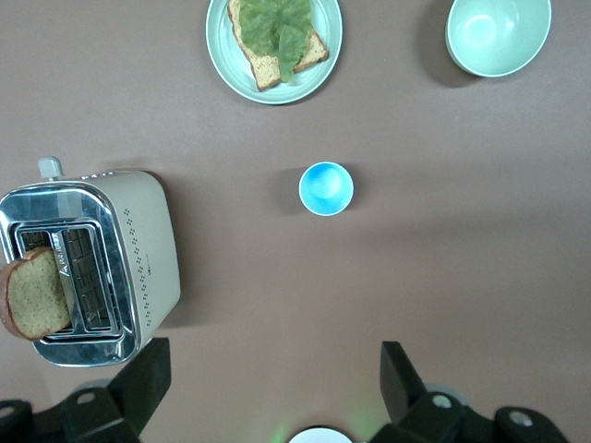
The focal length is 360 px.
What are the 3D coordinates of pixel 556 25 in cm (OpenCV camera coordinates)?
(38.0, -29.5, 52.4)

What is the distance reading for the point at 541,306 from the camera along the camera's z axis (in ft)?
2.051

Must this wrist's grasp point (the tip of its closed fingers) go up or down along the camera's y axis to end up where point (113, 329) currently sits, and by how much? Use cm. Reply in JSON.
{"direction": "down", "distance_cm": 7.5}

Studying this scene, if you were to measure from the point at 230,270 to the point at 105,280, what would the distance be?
21.9cm

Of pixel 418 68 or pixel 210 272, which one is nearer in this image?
pixel 418 68

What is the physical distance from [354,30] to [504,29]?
0.217 meters

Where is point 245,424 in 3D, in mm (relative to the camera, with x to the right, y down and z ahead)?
(-105, 393, 704)

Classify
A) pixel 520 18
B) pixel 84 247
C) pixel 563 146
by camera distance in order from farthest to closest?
pixel 563 146
pixel 520 18
pixel 84 247

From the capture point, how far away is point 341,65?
0.547m

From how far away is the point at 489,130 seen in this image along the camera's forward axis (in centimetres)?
56.1

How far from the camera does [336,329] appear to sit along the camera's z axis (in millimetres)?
649

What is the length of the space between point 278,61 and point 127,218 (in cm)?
30.3

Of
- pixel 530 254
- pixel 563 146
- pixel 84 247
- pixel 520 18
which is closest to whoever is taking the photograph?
pixel 84 247

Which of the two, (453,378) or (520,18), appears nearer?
(520,18)

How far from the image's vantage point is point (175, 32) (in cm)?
54.4

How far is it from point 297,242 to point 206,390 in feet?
1.147

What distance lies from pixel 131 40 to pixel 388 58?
396 millimetres

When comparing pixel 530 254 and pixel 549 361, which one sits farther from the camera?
pixel 549 361

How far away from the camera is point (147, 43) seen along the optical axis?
1.801 feet

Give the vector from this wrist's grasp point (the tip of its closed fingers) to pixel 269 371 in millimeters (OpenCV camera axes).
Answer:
(-45, 214, 510)

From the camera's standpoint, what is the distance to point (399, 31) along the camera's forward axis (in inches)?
20.99

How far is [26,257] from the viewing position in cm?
43.1

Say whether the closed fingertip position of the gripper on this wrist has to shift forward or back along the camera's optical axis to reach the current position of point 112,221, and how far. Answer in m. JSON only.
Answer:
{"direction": "forward", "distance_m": 0.266}

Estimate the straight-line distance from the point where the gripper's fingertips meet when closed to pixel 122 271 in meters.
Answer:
0.355

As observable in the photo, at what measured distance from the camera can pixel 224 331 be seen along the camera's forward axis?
65.9 centimetres

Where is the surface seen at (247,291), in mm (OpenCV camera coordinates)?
(-92, 117, 639)

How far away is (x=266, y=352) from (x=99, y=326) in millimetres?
301
